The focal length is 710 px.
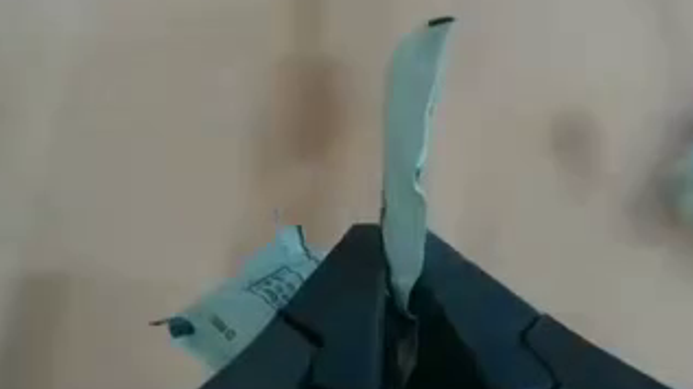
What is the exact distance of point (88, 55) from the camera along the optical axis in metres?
0.171

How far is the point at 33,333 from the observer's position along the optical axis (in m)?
0.139

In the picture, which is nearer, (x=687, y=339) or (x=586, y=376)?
(x=586, y=376)

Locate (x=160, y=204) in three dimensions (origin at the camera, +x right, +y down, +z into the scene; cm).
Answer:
(-4.1, 0.2, 15.6)

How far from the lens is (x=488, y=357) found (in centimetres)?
6.9

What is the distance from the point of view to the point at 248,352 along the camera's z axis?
6.9 centimetres

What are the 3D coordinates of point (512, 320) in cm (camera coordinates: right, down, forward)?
(1.7, 1.3, 7.6)

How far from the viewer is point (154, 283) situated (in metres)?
0.148

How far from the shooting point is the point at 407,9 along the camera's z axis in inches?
7.66

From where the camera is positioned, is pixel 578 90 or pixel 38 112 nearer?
pixel 38 112

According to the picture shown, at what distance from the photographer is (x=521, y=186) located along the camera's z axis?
0.567 feet

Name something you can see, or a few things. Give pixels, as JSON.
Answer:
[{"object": "sachet", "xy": [405, 127]}]

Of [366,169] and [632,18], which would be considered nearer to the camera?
[366,169]

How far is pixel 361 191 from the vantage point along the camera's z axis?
6.51 inches

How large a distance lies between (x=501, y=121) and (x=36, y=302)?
11.5 centimetres

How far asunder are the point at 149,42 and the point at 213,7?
0.020 metres

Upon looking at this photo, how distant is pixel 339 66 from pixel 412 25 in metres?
0.026

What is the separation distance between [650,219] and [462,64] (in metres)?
0.060
